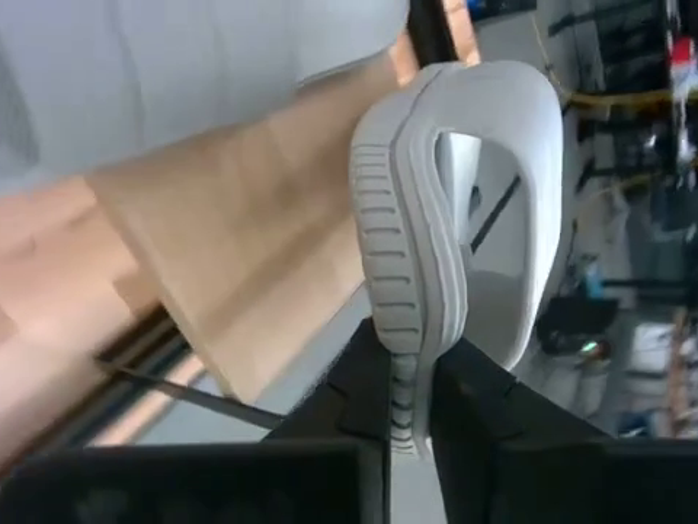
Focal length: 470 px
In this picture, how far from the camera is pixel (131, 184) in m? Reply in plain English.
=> Roughly 0.17 m from the viewpoint.
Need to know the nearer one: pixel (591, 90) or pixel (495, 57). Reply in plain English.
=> I'd say pixel (495, 57).
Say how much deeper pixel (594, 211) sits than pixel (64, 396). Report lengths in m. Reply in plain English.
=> Pixel (594, 211) sits 4.18 m further back.
